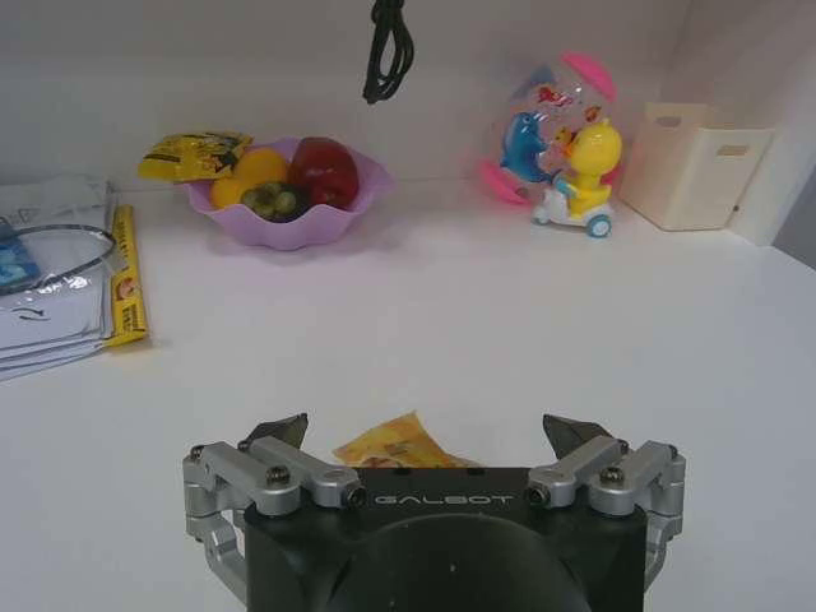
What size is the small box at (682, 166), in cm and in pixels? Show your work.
Actual size ≈ 13.4 cm
Edge pixels: (633, 148), (744, 189)
Size in the image = √((744 − 633)² + (189 − 148)²) = 118 px
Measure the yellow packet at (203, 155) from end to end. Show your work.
Actual size ≈ 9.6 cm
Edge pixels: (142, 161), (242, 152)
Size in the image = √((242 − 142)² + (161 − 152)²) = 100 px
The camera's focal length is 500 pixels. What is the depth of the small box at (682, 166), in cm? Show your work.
Distance = focal length × actual size / size in the image = 500 × 13.4 / 118 = 56.8 cm
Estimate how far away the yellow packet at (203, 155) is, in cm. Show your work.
Distance = focal length × actual size / size in the image = 500 × 9.6 / 100 = 48.0 cm
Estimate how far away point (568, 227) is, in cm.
58.6
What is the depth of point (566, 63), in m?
0.569
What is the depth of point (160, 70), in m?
0.532
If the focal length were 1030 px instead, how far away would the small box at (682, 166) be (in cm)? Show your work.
Distance = focal length × actual size / size in the image = 1030 × 13.4 / 118 = 117.0 cm
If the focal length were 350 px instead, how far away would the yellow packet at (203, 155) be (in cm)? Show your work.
Distance = focal length × actual size / size in the image = 350 × 9.6 / 100 = 33.6 cm
